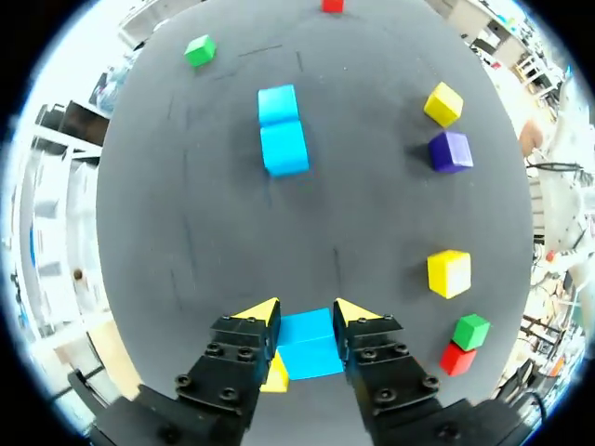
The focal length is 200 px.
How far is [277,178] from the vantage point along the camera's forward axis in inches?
6.16

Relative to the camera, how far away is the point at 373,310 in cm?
15.2

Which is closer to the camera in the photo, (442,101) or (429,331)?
(442,101)

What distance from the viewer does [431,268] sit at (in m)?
0.145

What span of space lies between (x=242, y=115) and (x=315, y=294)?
17.6 centimetres

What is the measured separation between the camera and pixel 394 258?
0.152 m

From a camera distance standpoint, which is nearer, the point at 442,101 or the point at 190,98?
the point at 442,101

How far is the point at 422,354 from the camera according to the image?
14.8 cm

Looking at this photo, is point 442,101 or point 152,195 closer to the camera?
point 442,101

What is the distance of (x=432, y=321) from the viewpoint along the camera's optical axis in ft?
0.488

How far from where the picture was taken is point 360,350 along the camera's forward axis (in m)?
0.063

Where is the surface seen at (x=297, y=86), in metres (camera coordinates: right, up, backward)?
(-0.009, 0.137, -0.156)

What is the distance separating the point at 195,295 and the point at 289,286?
0.094 metres

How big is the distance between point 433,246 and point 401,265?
1.48 inches

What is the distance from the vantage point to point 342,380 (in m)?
0.151

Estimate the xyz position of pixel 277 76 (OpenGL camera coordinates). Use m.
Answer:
(-0.030, 0.155, -0.157)

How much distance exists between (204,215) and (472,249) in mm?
267
